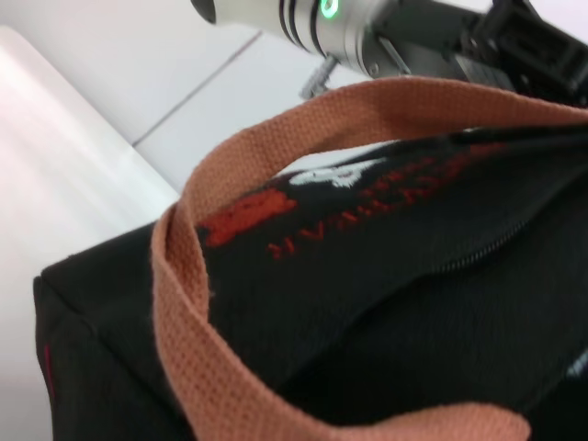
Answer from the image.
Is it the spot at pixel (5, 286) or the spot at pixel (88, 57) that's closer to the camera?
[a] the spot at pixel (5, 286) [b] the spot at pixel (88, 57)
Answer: a
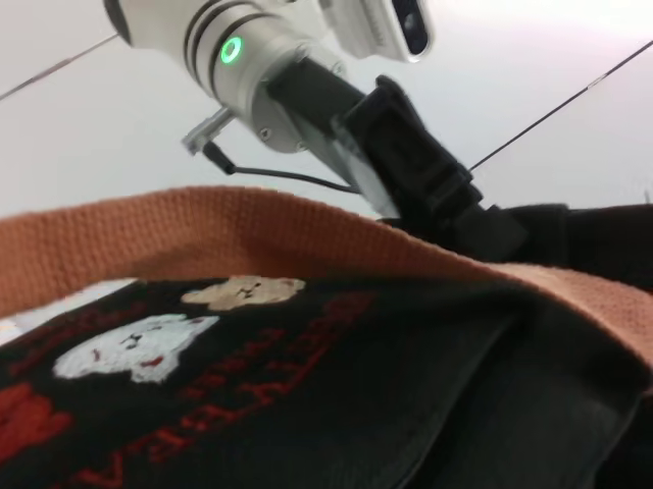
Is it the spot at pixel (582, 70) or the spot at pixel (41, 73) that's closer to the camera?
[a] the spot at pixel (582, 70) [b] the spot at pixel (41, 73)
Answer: b
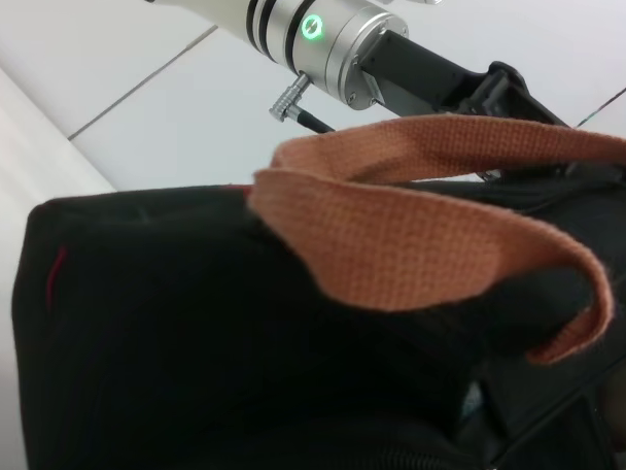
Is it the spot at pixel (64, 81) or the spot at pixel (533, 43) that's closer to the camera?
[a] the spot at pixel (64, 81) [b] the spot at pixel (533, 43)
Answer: a
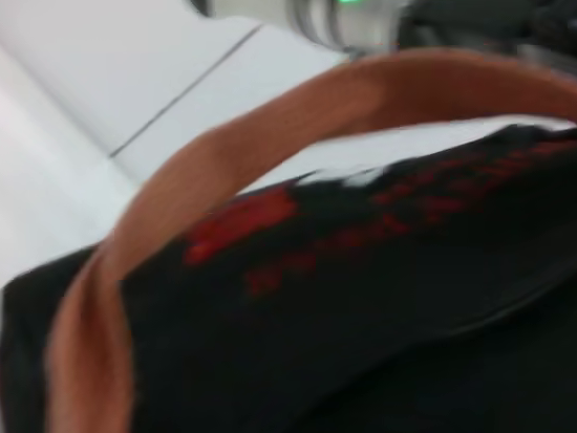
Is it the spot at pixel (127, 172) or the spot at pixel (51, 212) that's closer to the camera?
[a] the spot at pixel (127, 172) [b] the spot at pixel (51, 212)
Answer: b
